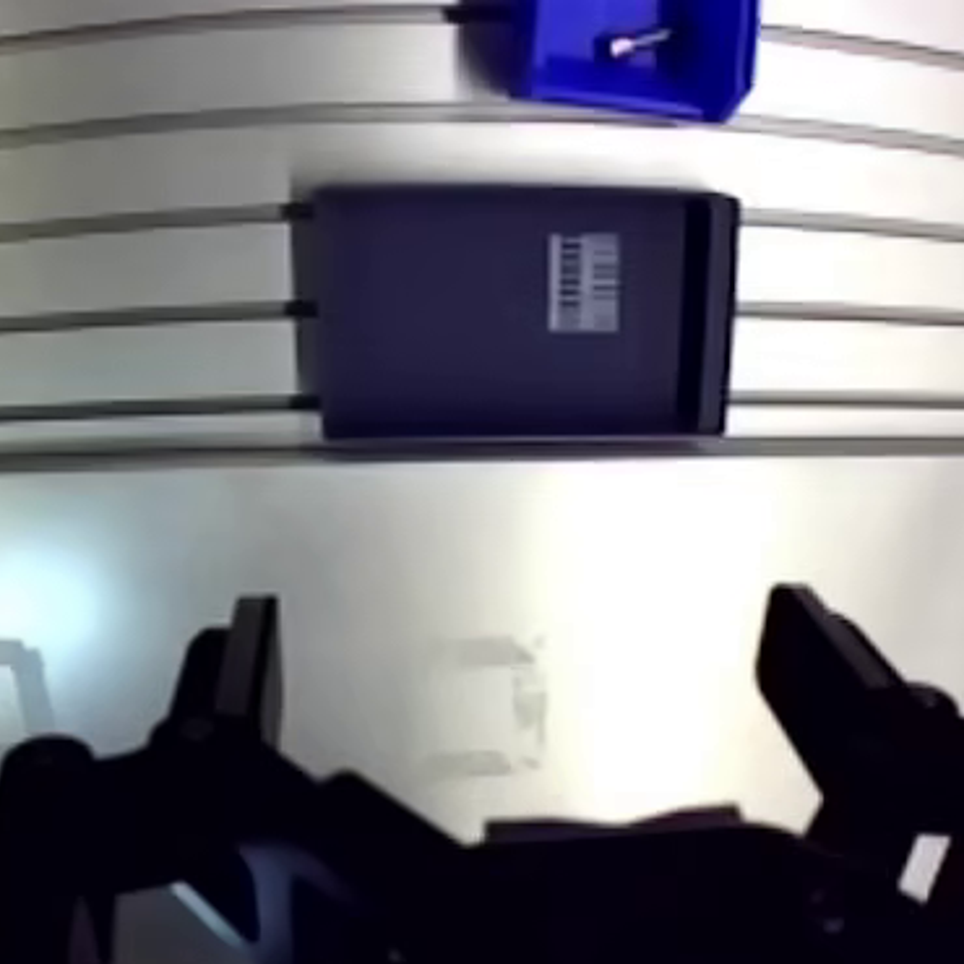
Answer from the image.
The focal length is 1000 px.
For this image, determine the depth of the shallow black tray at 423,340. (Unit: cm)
Looks like 50.3 cm.
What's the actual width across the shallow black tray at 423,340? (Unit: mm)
It measures about 131 mm.
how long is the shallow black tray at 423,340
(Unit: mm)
My estimate is 226 mm.
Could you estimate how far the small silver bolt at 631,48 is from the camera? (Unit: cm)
It's 44.2 cm away.
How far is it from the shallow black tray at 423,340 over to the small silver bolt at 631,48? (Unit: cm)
Looks like 18.4 cm.
